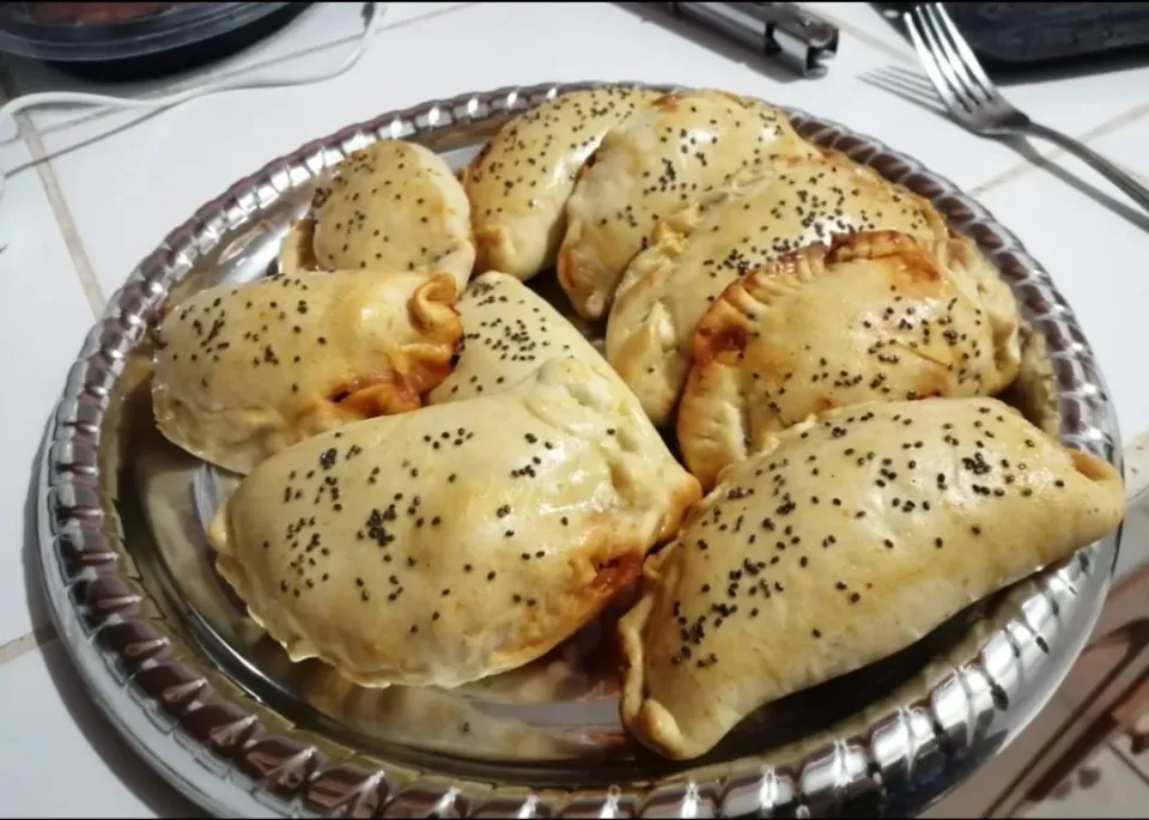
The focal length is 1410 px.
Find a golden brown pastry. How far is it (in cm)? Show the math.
Pixel: (846, 557)
Edge pixels: (627, 672), (1083, 453)
Size in the image = sqrt((1083 - 627)^2 + (672 - 453)^2) = 506 px
Actual size ≈ 14.0 cm
Depth = focal length * actual size / size in the image = 1410 * 14.0 / 506 = 39.0 cm
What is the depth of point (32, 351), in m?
0.539
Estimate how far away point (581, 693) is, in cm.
41.2
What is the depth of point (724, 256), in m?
0.475
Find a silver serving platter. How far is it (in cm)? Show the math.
Pixel: (549, 703)
Edge pixels: (47, 544), (1077, 653)
Size in the image = sqrt((1077 - 47)^2 + (653 - 544)^2) = 1036 px
Actual size ≈ 29.7 cm
Depth = focal length * actual size / size in the image = 1410 * 29.7 / 1036 = 40.4 cm
